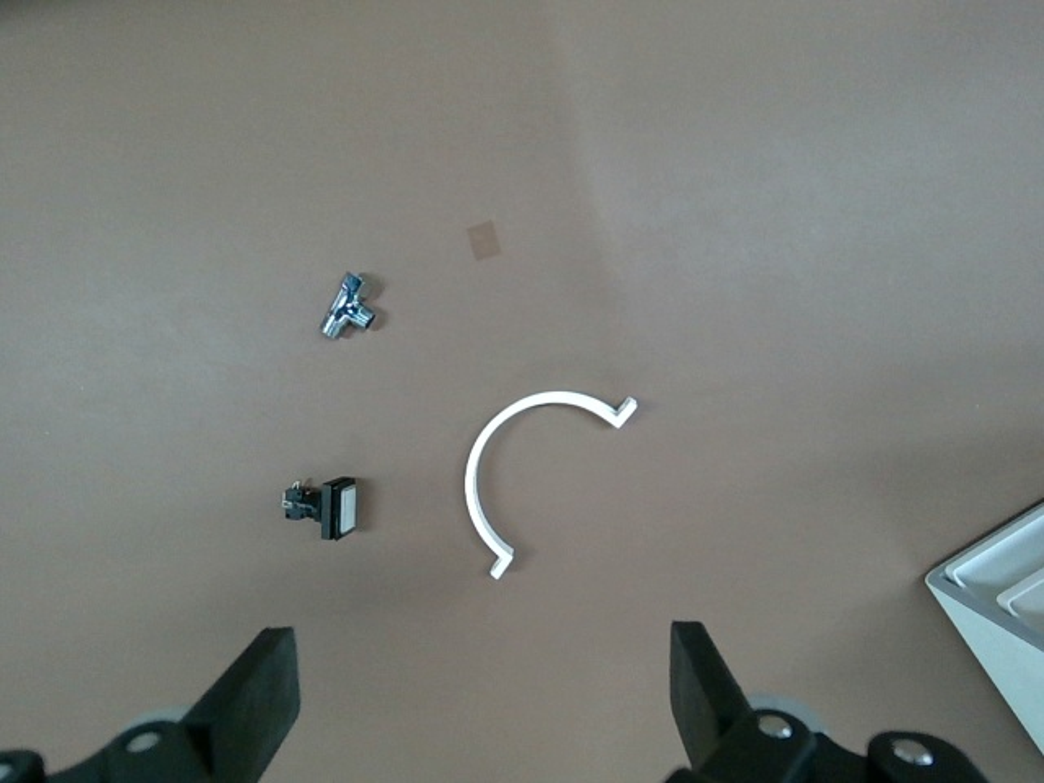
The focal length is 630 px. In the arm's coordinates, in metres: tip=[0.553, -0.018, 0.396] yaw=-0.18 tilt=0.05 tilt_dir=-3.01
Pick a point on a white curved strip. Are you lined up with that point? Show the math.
White curved strip: pixel (548, 398)
Where the gripper would land: (535, 422)
Error right in the picture ≈ 0.012 m
Error up in the picture ≈ 0.022 m
Picture right, in the arm's axes = (cos(yaw), sin(yaw)) = (cos(-0.18), sin(-0.18)) = (0.984, -0.179)
Picture up, in the arm's axes = (-sin(yaw), cos(yaw)) = (0.179, 0.984)
Move = error right × picture right + error up × picture up = 0.012 × (0.984, -0.179) + 0.022 × (0.179, 0.984) = (0.016, 0.019) m
Goal = tip + move = (0.553, -0.018) + (0.016, 0.019) = (0.569, 0.001) m
Distance to move = √(0.016² + 0.019²) = 0.025 m
Lined up (within 0.02 m)? 0.025 ≥ 0.02, so no
